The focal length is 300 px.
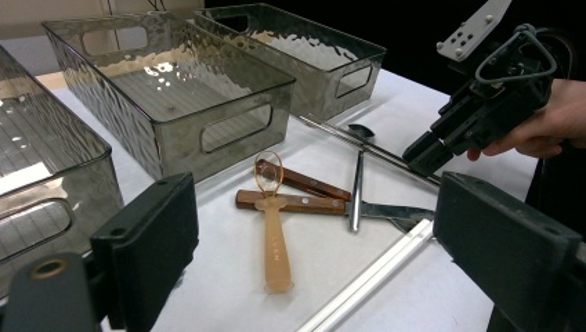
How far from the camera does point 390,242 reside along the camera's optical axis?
0.260 m

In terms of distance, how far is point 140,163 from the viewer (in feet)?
0.940

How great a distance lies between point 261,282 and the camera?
0.217m

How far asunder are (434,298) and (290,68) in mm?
281

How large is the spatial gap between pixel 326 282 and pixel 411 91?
1.328 feet

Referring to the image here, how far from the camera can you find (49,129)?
0.938 ft

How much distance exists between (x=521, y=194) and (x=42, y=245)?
44.4 cm

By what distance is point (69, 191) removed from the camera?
17.8 cm

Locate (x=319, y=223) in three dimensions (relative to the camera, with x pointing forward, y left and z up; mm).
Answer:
(266, -24, -50)

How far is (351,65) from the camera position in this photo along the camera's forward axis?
36.9 centimetres

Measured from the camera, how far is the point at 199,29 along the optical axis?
1.295ft

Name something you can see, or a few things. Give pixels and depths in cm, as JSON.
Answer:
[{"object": "amber plastic spoon", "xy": [272, 242], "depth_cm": 22.3}]

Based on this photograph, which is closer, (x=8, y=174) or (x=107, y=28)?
(x=8, y=174)

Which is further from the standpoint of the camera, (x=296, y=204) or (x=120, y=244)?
(x=296, y=204)

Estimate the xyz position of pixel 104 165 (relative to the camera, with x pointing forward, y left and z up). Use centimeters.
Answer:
(18.8, 11.9, 0.1)

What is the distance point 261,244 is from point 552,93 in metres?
0.289

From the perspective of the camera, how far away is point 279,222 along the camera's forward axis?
0.243 metres

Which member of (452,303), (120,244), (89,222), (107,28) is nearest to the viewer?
(120,244)
